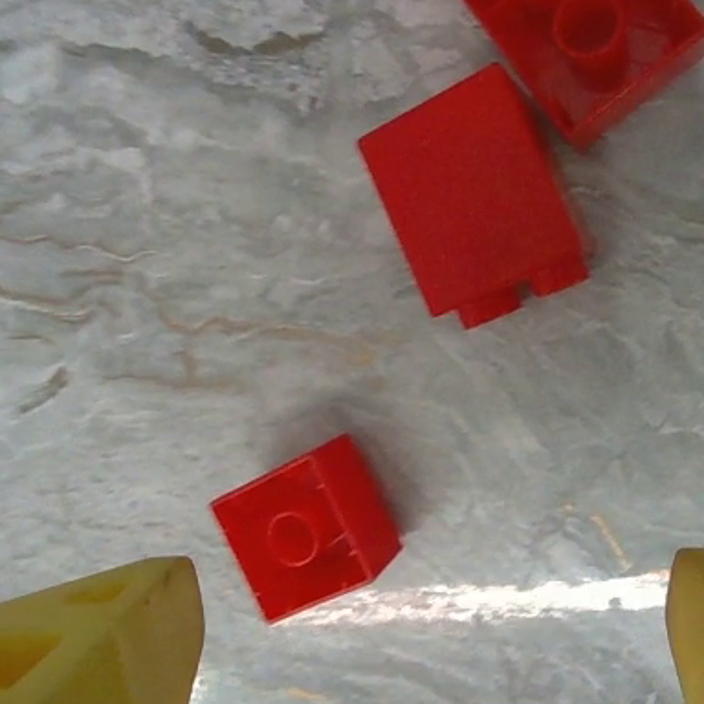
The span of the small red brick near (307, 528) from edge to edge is 3.7 centimetres.
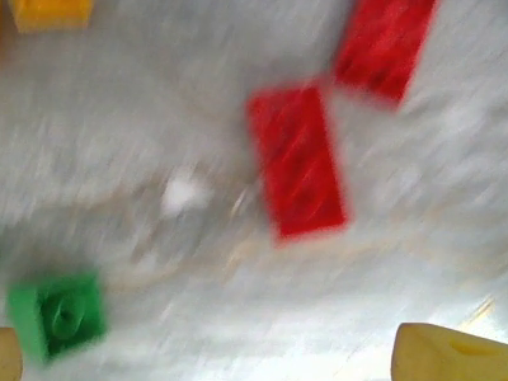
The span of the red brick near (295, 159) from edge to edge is 3.1 centimetres.
